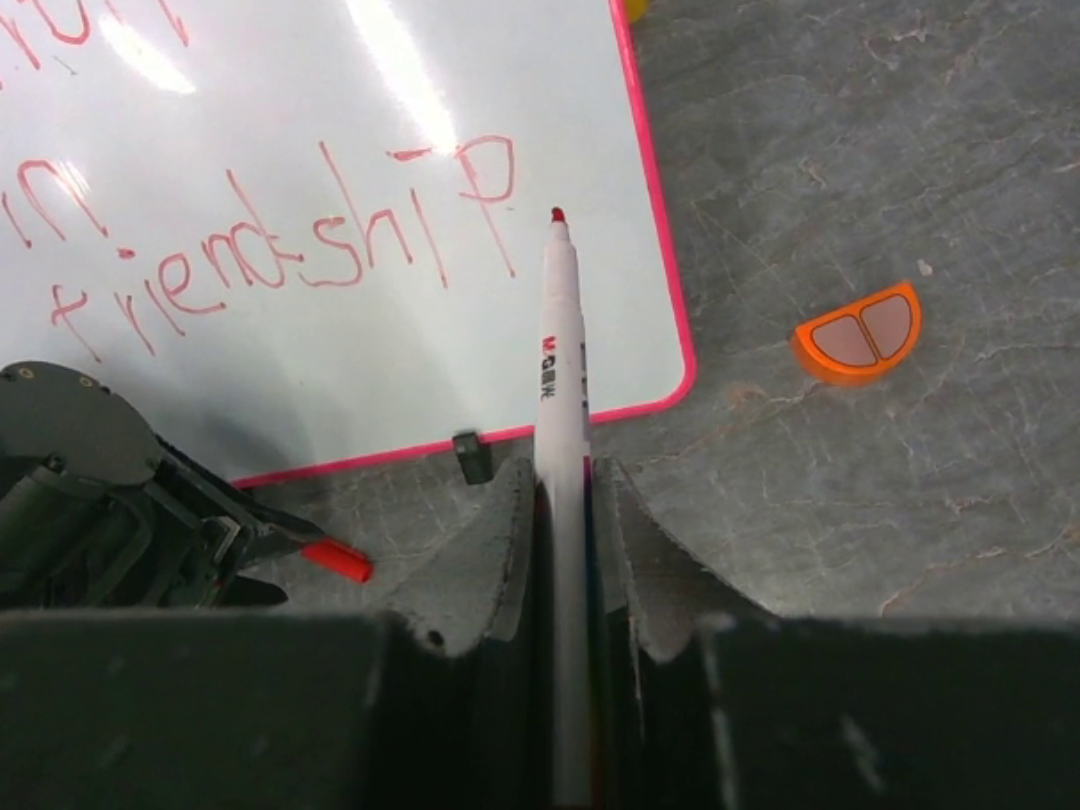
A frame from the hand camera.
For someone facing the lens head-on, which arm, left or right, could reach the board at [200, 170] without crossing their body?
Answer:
right
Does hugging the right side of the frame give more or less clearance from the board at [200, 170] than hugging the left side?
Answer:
more
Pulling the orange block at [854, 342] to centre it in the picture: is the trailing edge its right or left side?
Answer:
right
